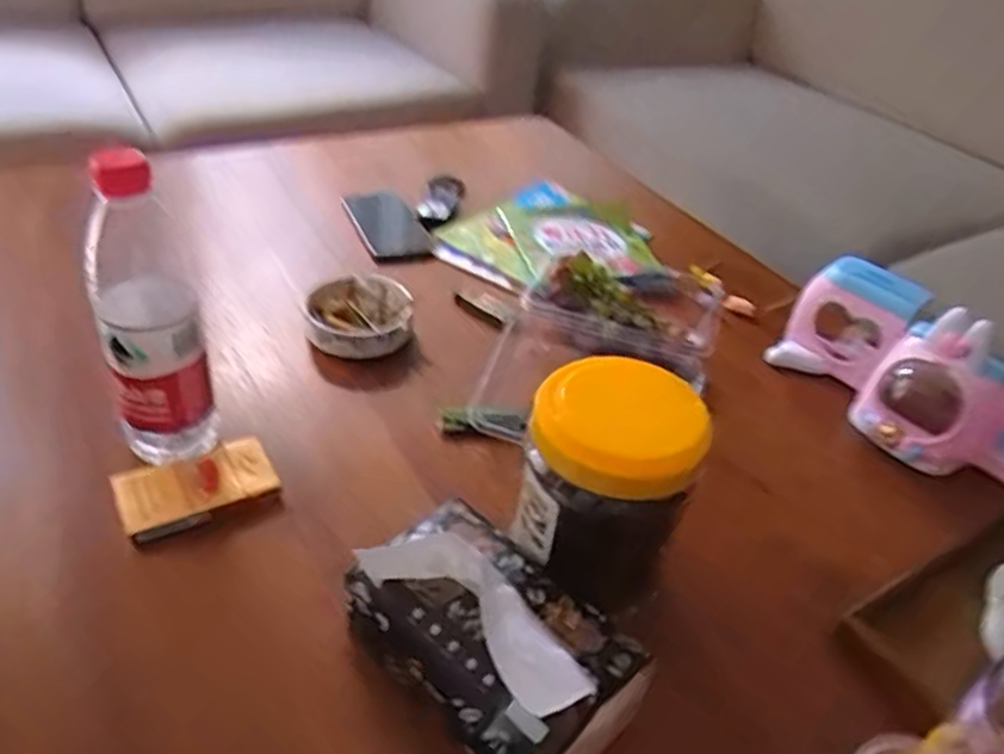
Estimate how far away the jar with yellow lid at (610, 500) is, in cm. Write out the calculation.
Opposite edges: (665, 369), (567, 592)
Actual size ~ 14.4 cm
Size in pixels = sqrt((665 - 567)**2 + (592 - 369)**2) = 244 px
Focal length ~ 780 px
Distance = focal length * actual size / size in pixels = 780 * 14.4 / 244 = 46.0 cm
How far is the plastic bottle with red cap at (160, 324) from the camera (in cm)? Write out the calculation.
Opposite edges: (118, 145), (170, 462)
Actual size ~ 20.7 cm
Size in pixels = sqrt((170 - 118)**2 + (462 - 145)**2) = 321 px
Distance = focal length * actual size / size in pixels = 780 * 20.7 / 321 = 50.3 cm
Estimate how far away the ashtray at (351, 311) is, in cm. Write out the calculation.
Opposite edges: (302, 314), (413, 314)
Actual size ~ 9.7 cm
Size in pixels = 413 - 302 = 111 px
Distance = focal length * actual size / size in pixels = 780 * 9.7 / 111 = 68.2 cm
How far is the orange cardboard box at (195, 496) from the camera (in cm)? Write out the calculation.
Opposite edges: (117, 513), (271, 463)
Actual size ~ 11.1 cm
Size in pixels = sqrt((271 - 117)**2 + (513 - 463)**2) = 162 px
Distance = focal length * actual size / size in pixels = 780 * 11.1 / 162 = 53.4 cm
